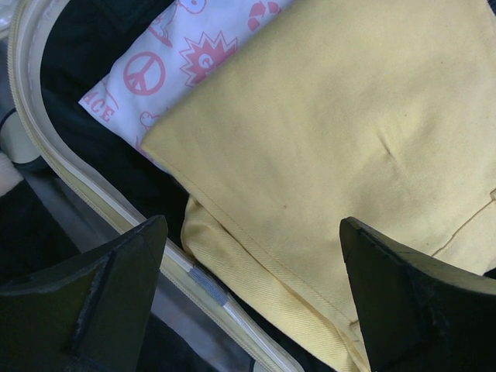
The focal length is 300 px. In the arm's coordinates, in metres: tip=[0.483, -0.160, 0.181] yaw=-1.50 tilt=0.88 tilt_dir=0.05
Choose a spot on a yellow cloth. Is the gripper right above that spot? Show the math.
Yellow cloth: at (353, 110)
Going straight down, the gripper lands at: (252, 215)
Offset right in the image ~ 0.071 m
Offset up in the image ~ 0.073 m
Image right, in the arm's axes = (cos(yaw), sin(yaw)) = (cos(-1.50), sin(-1.50)) = (0.071, -0.997)
Image up, in the arm's axes = (-sin(yaw), cos(yaw)) = (0.997, 0.071)
Move = offset right * image right + offset up * image up = 0.071 * (0.071, -0.997) + 0.073 * (0.997, 0.071) = (0.078, -0.066) m
Target = tip + move = (0.483, -0.160) + (0.078, -0.066) = (0.561, -0.226) m
Length of the move = sqrt(0.078**2 + (-0.066)**2) = 0.102 m
Lined up (within 0.02 m)? 0.102 >= 0.02, so no
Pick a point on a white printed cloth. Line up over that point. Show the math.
White printed cloth: at (195, 34)
Going straight down, the gripper lands at: (252, 215)
Offset right in the image ~ -0.040 m
Offset up in the image ~ 0.129 m
Image right, in the arm's axes = (cos(yaw), sin(yaw)) = (cos(-1.50), sin(-1.50)) = (0.071, -0.997)
Image up, in the arm's axes = (-sin(yaw), cos(yaw)) = (0.997, 0.071)
Move = offset right * image right + offset up * image up = -0.040 * (0.071, -0.997) + 0.129 * (0.997, 0.071) = (0.126, 0.049) m
Target = tip + move = (0.483, -0.160) + (0.126, 0.049) = (0.609, -0.111) m
Length of the move = sqrt(0.126**2 + 0.049**2) = 0.135 m
Lined up before the move (within 0.02 m)? 0.135 >= 0.02, so no
